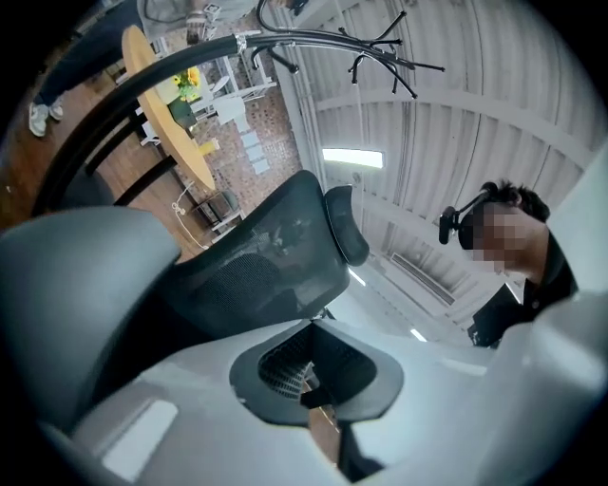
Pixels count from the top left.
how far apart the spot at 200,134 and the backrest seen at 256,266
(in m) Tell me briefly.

Around 2.64 meters.

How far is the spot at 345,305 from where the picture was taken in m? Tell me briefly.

Estimated at 4.01 meters.

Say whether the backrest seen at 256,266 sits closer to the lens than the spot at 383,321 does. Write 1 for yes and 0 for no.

1

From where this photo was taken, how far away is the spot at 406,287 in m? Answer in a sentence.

It's about 2.40 meters away.

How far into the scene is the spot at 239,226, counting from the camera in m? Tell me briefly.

Approximately 0.32 meters.

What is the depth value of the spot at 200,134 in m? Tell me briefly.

Maybe 1.58 meters.

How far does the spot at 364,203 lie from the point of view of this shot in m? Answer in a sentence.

It's roughly 2.53 meters from the lens.

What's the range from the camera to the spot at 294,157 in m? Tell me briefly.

2.66 meters from the camera.

